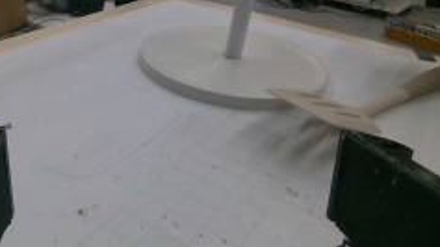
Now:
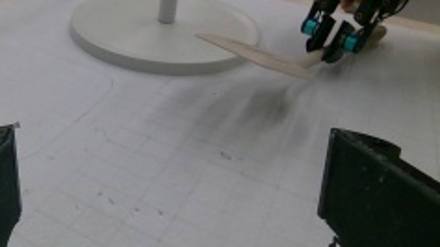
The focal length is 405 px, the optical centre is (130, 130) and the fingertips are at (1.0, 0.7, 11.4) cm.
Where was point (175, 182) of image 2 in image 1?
[240, 214]
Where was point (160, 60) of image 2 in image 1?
[226, 93]
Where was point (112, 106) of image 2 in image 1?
[178, 134]
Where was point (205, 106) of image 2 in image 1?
[271, 141]
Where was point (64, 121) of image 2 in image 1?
[131, 144]
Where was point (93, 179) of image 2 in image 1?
[158, 202]
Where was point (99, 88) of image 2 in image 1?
[165, 115]
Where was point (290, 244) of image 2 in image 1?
out of view
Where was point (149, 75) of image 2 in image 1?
[215, 107]
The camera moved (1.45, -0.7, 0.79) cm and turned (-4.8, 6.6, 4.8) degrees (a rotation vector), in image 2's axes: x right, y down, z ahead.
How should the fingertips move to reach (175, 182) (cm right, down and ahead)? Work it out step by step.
Match in image 1: (240, 214)
Lens distortion: small
Without the rotation = (240, 214) rotated by (4.8, -6.6, -4.8) degrees = (195, 170)
Parallax in x = 195 - 175 = 20 px
Pixels from centre = 195 - 130 = 65 px
Depth = (focal length * move right - pixels from centre * move ahead) / parallax = (405 * 1.45 - 65 * 0.79) / 20 = (587.25 - 51.35) / 20 = 535.9 / 20 = 26.8 cm
Right of the camera = (x - centre x) * depth / focal length = (175 - 130) * 26.8 / 405 = 3.0 cm
Down from the camera = (y - centre y) * depth / focal length = (182 - 130) * 26.8 / 405 = 3.4 cm
Offset = (right, down, depth) - fingertips = (3.0, 3.4, 26.8) - (1.0, 0.7, 11.4) = (2.0, 2.7, 15.4) cm
Would closing now pinch that exact spot? no
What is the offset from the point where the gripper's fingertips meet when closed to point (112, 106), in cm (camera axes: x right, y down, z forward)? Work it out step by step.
Match in image 1: (178, 134)
Lens distortion: small
Without the rotation = (178, 134) rotated by (4.8, -6.6, -4.8) degrees = (130, 98)
Parallax in x = 130 - 112 = 18 px
Pixels from centre = 130 - 130 = 0 px
Depth = (focal length * move right - pixels from centre * move ahead) / parallax = (405 * 1.45 - 0 * 0.79) / 18 = (587.25 - 0) / 18 = 587.25 / 18 = 32.6 cm
Right of the camera = (x - centre x) * depth / focal length = (112 - 130) * 32.6 / 405 = -1.4 cm
Down from the camera = (y - centre y) * depth / focal length = (106 - 130) * 32.6 / 405 = -1.9 cm
Offset = (right, down, depth) - fingertips = (-1.4, -1.9, 32.6) - (1.0, 0.7, 11.4) = (-2.4, -2.6, 21.2) cm
Would closing now pinch that exact spot? no
